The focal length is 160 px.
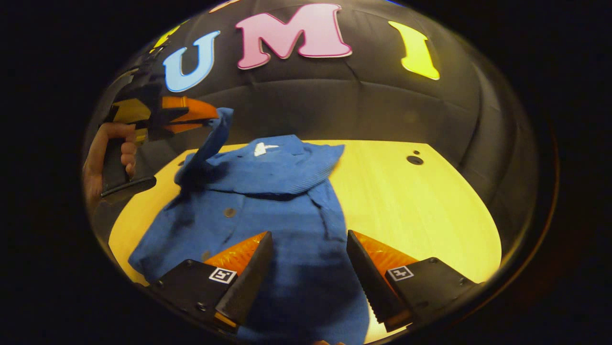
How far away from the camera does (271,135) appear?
0.54 m

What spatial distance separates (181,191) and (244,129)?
34.9 centimetres

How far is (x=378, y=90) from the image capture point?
0.36m

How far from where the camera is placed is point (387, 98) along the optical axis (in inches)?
14.56

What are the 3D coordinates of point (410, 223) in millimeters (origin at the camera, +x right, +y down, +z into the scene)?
(168, 86, 196)

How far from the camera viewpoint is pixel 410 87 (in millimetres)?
318

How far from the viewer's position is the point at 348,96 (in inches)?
15.48

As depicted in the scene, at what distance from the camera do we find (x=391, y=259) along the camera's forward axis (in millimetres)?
81

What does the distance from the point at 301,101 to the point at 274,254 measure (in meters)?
0.46

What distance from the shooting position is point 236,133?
0.55m

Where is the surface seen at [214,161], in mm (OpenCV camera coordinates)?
(-315, -57, 453)

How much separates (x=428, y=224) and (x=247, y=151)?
21.03 inches

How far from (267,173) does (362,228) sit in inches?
9.93

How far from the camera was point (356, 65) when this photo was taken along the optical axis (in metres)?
0.31

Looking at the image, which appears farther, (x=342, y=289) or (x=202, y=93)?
(x=202, y=93)

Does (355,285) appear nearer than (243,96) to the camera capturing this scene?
Yes
